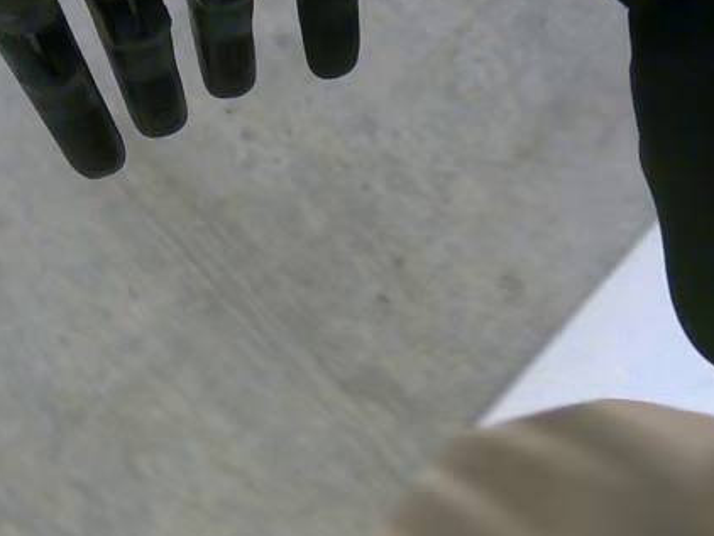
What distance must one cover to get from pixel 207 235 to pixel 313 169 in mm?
121

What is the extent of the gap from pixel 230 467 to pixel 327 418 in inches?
3.78

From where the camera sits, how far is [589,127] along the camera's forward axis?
29.17 inches

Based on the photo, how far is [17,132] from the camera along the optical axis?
0.573m

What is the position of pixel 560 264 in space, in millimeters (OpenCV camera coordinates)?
(213, -3, 699)

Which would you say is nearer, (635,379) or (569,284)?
(635,379)

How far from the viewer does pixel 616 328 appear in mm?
580

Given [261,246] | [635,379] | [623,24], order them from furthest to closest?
1. [623,24]
2. [261,246]
3. [635,379]

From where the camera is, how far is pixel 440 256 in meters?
0.662

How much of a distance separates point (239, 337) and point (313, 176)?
0.556 ft

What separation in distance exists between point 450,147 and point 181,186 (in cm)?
27.2

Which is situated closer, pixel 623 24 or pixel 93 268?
pixel 93 268

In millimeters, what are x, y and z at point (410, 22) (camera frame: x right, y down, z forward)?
(55, -253, 702)

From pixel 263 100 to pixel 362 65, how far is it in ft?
0.364

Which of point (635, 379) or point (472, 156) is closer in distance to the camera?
point (635, 379)

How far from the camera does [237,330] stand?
0.593 m

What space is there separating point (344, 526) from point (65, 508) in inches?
9.37

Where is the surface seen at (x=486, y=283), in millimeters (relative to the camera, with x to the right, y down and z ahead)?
(130, 16, 671)

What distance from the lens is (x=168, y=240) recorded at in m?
0.591

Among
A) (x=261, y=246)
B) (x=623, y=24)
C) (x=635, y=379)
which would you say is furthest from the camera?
(x=623, y=24)

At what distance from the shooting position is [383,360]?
2.052 ft

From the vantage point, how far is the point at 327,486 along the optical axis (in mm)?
589

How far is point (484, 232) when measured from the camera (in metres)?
0.681
